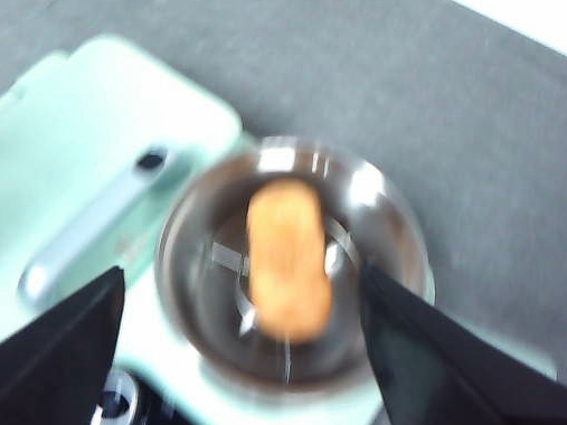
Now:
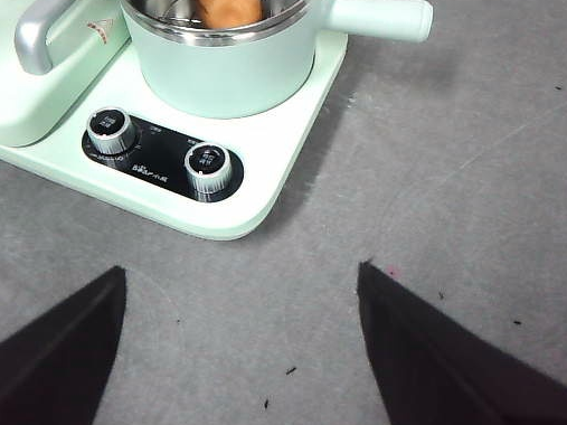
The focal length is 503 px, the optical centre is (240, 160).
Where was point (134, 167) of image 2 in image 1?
out of view
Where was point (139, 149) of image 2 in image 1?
out of view
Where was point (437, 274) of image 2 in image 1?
out of view
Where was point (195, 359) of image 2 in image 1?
out of view
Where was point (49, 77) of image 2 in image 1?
hidden
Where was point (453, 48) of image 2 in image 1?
[555, 309]
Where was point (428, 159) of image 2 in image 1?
out of view
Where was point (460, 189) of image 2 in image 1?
out of view
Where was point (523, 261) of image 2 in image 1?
out of view
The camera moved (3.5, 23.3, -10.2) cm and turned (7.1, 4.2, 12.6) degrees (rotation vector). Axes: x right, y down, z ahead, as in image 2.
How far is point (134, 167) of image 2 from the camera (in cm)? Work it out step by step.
Match in image 1: out of view, so can't triangulate
Depth ≈ 38.1 cm
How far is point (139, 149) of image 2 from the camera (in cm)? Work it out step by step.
Match in image 1: out of view, so can't triangulate
Depth ≈ 38.9 cm
